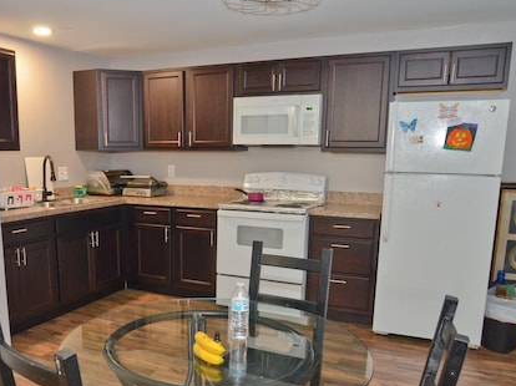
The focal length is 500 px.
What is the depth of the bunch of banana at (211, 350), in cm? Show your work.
Edges: (194, 339), (224, 359)
True size ≈ 12.9 cm
Size in the image = sqrt((224 - 194)^2 + (359 - 339)^2) = 36 px
Depth = focal length * true size / size in the image = 500 * 12.9 / 36 = 179.2 cm
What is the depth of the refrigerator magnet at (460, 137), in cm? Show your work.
Edges: (445, 136), (476, 136)
True size ≈ 20.1 cm
Size in the image = 476 - 445 = 31 px
Depth = focal length * true size / size in the image = 500 * 20.1 / 31 = 324.2 cm
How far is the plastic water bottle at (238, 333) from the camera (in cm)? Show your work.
Edges: (239, 281), (236, 375)
True size ≈ 35.1 cm
Size in the image = sqrt((239 - 236)^2 + (375 - 281)^2) = 94 px
Depth = focal length * true size / size in the image = 500 * 35.1 / 94 = 186.7 cm
